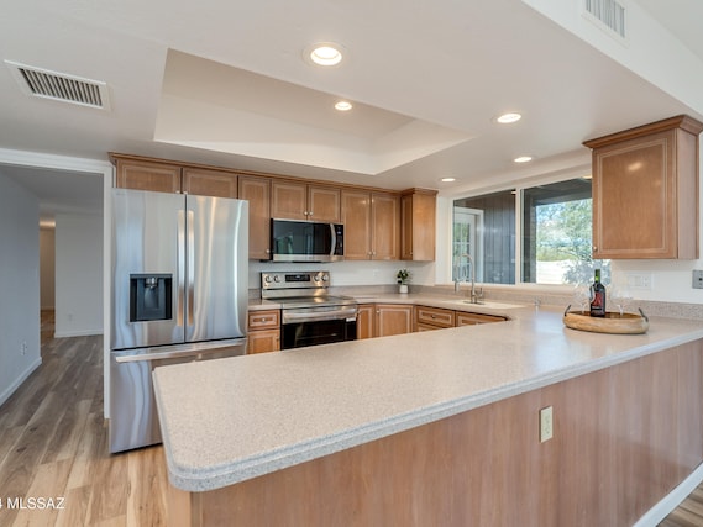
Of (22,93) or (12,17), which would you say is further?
(22,93)

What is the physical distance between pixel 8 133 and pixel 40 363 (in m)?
3.50

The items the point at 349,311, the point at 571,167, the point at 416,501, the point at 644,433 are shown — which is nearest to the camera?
the point at 416,501

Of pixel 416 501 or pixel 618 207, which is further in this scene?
pixel 618 207

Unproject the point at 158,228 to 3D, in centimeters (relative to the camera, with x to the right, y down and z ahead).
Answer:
(-132, -24, 250)

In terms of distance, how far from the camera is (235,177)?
10.7 ft

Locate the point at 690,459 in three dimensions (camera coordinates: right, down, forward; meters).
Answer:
(1.95, 1.13, 2.09)

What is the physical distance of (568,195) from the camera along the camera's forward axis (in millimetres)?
3115

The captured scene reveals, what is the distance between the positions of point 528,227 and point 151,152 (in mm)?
3297

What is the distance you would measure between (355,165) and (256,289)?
1560mm

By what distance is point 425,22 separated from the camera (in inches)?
50.0

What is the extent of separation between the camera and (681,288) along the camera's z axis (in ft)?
7.47

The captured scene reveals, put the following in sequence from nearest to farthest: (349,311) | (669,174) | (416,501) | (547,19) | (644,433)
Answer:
(416,501)
(547,19)
(644,433)
(669,174)
(349,311)

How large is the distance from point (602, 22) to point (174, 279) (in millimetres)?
2689

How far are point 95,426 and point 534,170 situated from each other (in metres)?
4.20

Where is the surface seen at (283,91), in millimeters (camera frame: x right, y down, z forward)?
(-471, -1190, 2522)

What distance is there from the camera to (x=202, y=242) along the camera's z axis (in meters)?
2.63

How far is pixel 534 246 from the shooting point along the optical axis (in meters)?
3.38

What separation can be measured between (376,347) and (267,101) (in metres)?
2.05

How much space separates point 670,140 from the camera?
82.7 inches

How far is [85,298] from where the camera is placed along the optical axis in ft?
21.4

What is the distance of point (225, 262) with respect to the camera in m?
2.71

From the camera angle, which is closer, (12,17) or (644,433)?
(12,17)
